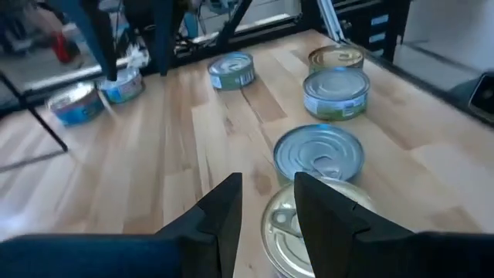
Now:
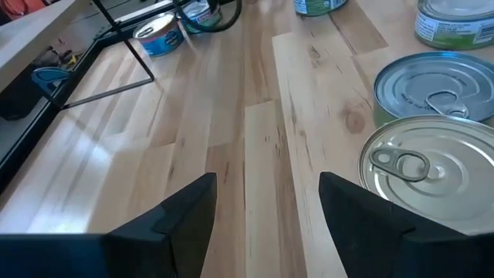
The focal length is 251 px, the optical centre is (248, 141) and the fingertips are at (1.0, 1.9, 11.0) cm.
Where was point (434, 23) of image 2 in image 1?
[315, 101]
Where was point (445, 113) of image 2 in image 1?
[326, 174]
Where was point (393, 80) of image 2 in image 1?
[288, 148]
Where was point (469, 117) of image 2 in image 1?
[341, 176]
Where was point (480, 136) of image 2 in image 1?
[346, 191]
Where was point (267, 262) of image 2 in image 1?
out of view
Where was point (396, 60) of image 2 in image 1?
[289, 131]
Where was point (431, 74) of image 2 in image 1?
[314, 142]
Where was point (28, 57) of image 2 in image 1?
out of view
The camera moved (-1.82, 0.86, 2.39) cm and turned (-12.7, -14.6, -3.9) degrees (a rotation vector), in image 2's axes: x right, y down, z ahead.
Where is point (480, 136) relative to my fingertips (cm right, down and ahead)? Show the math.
In image 1: (346, 191)
Lens distortion: small
Without the rotation = (346, 191) rotated by (12.7, 14.6, 3.9) degrees = (424, 147)
Disparity in x = 424 - 480 = -56 px
Pixels from centre = 424 - 248 = 176 px
Depth = (focal length × move right - pixels from centre × move ahead) / disparity = (251 × (-1.82) - 176 × 2.39) / (-56) = (-456.82 - 420.64) / (-56) = -877.46 / (-56) = 15.7 cm
Right of the camera ≈ 14.7 cm
Down from the camera ≈ -0.3 cm
From the fingertips = (right, down, depth) - fingertips = (14.7, -0.3, 15.7) - (1.0, 1.9, 11.0) = (13.7, -2.2, 4.7) cm
Is that point where the fingertips would close? no
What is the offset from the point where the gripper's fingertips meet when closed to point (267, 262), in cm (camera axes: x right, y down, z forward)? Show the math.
In image 1: out of view, so can't triangulate
Depth by eye ≈ 18.2 cm
Right of the camera = (x - centre x) × depth / focal length = (267 - 248) × 18.2 / 251 = 1.4 cm
Down from the camera = (y - centre y) × depth / focal length = (262 - 141) × 18.2 / 251 = 8.8 cm
From the fingertips = (right, down, depth) - fingertips = (1.4, 8.8, 18.2) - (1.0, 1.9, 11.0) = (0.4, 6.9, 7.2) cm
Is that point where the fingertips would close? no
